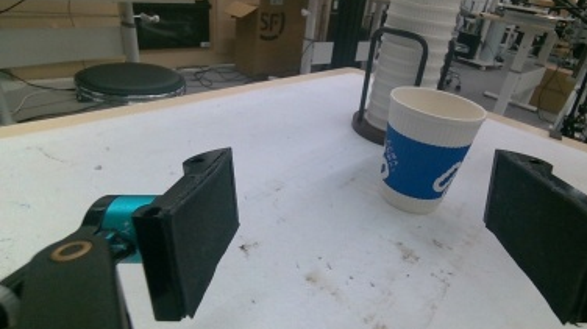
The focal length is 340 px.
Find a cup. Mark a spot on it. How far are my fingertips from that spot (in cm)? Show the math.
Where the fingertips would meet: pixel (360, 187), depth: about 11.4 cm
Cup: pixel (434, 119), depth: about 24.3 cm
Forward = object depth - fingertip depth = 24.3 - 11.4 = 12.9 cm
Right of the fingertips: about 6.5 cm
Down from the fingertips: about -4.0 cm
Straight-line distance = sqrt(forward^2 + right^2 + down^2) = sqrt(12.9^2 + 6.5^2 + (-4.0)^2) = 15.0 cm
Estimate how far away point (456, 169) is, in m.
0.28
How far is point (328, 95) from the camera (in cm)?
54.7
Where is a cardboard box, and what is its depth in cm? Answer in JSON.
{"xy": [269, 21], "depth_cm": 254.6}
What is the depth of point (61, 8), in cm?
171.8
